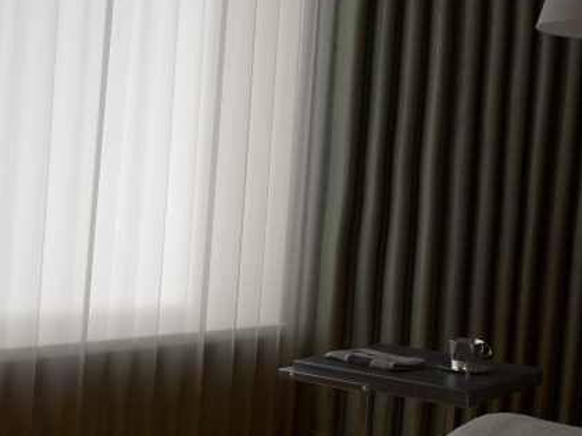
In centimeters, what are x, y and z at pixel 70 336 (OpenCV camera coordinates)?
(-62, 33, 347)

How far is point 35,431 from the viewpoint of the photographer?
11.4 feet

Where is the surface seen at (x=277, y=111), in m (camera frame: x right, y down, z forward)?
(-0.05, -0.35, 4.07)

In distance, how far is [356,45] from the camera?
13.6 ft

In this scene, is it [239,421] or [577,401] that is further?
[577,401]

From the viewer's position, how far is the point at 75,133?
11.2 ft

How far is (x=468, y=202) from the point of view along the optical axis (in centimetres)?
419

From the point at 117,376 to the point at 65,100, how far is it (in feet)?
2.71

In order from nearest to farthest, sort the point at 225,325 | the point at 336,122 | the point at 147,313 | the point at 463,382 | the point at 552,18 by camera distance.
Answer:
the point at 552,18
the point at 463,382
the point at 147,313
the point at 225,325
the point at 336,122

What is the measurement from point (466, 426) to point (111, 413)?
1.30 metres

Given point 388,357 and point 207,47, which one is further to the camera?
point 207,47

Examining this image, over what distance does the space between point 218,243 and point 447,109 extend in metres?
0.95

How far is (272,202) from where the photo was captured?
409 centimetres

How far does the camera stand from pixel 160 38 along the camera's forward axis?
12.0 feet

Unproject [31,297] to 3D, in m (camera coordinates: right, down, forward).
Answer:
(-0.70, 0.22, 3.36)

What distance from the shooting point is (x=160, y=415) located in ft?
12.5

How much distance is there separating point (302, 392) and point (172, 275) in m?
0.77

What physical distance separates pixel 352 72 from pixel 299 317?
85cm

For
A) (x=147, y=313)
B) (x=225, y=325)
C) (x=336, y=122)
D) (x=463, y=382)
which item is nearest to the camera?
(x=463, y=382)

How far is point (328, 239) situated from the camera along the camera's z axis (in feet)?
13.8

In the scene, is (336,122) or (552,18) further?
(336,122)

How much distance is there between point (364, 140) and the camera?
4.24m

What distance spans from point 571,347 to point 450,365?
1106 mm
